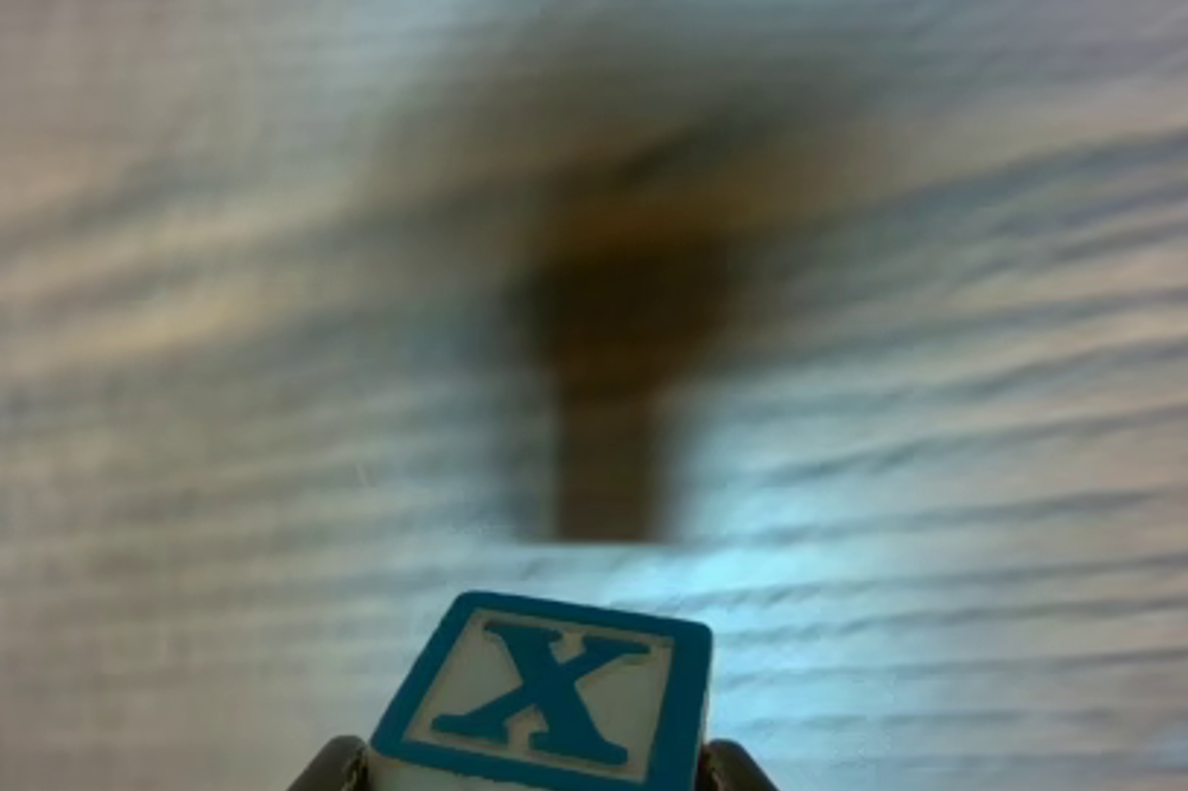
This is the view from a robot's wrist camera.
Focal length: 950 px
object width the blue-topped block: 0.028 m.
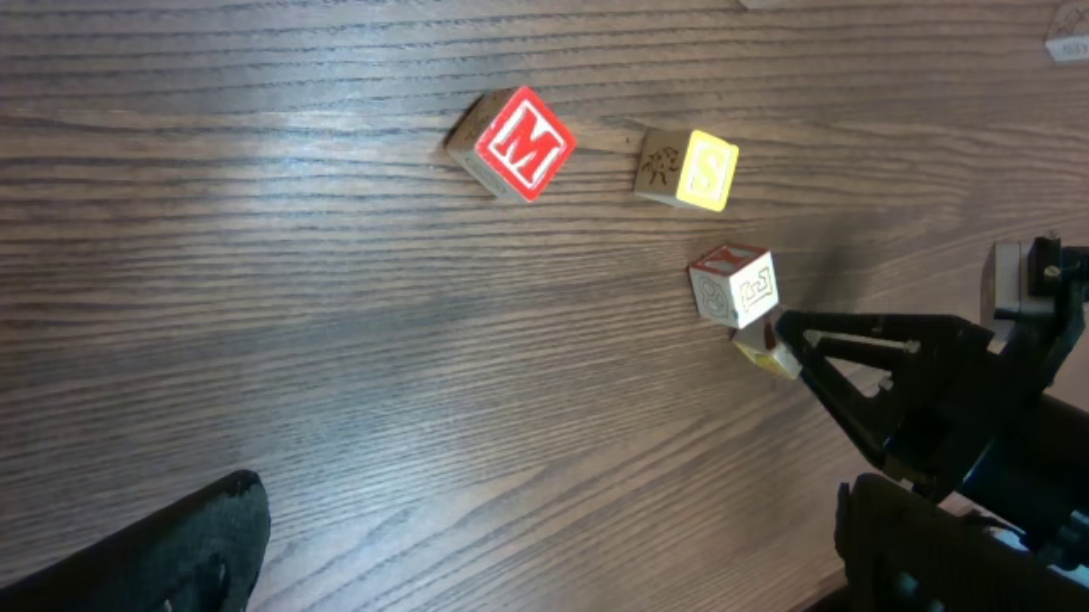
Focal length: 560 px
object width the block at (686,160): 0.042 m.
